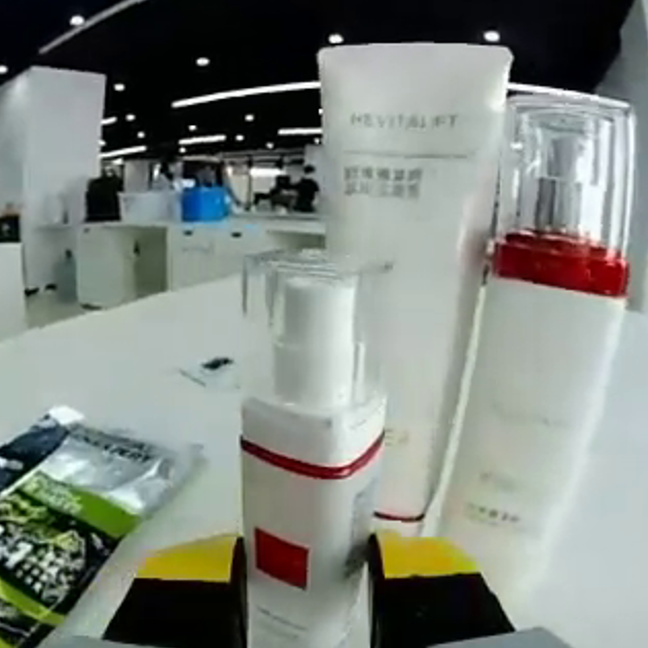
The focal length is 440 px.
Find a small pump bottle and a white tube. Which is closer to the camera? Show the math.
Small pump bottle: at (313, 398), depth ≈ 8.5 cm
White tube: at (414, 110), depth ≈ 10.6 cm
Comparison: 8.5 < 10.6
Closer to the camera: small pump bottle
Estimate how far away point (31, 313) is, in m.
3.259
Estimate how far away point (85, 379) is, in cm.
31.8
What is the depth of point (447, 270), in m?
0.111
